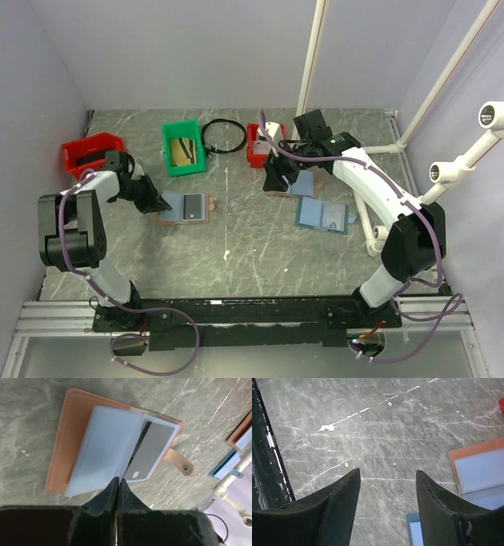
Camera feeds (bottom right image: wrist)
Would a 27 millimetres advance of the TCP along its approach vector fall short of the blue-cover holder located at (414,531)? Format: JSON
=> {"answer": false}
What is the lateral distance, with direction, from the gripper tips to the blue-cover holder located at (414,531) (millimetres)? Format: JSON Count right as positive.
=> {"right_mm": 42}
